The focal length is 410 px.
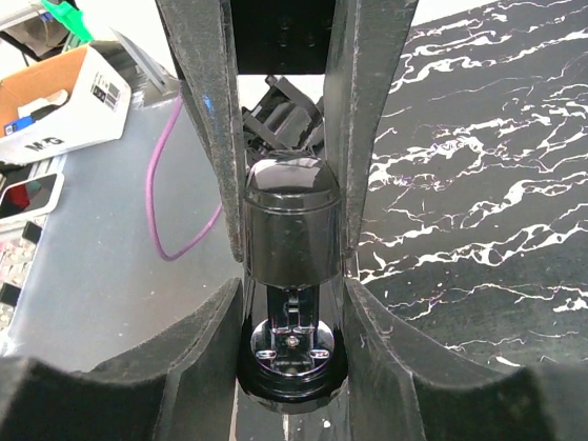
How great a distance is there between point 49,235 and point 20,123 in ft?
0.68

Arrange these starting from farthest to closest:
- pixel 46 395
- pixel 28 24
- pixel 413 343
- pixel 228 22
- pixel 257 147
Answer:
pixel 28 24
pixel 257 147
pixel 228 22
pixel 413 343
pixel 46 395

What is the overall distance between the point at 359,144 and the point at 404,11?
0.04 metres

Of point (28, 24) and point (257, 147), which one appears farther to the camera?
point (28, 24)

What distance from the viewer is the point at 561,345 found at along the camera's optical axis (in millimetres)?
348

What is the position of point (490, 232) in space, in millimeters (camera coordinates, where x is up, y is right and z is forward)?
(-12, 203, 421)

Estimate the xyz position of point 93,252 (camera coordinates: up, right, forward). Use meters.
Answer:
(-0.048, -0.300, 0.615)

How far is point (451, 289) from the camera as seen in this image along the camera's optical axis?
405mm

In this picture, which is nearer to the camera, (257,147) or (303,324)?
(303,324)

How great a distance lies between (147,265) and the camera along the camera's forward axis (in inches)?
22.13

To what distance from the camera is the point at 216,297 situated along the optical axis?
12.2 centimetres

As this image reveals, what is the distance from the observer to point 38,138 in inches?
27.59

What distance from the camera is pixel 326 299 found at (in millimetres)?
132

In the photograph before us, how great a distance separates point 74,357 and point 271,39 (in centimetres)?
52.8

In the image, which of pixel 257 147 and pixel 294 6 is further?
pixel 257 147

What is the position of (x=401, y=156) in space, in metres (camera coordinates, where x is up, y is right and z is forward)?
(0.078, 0.132, 0.507)

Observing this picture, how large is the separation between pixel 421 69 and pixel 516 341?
0.38 metres

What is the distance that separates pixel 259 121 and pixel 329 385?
1.065 ft

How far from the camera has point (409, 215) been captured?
1.517ft

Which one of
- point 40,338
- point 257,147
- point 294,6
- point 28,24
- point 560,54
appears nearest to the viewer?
point 294,6

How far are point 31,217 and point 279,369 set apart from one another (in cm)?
72.5

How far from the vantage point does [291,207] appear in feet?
0.36

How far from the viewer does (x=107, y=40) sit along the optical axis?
2.953 feet
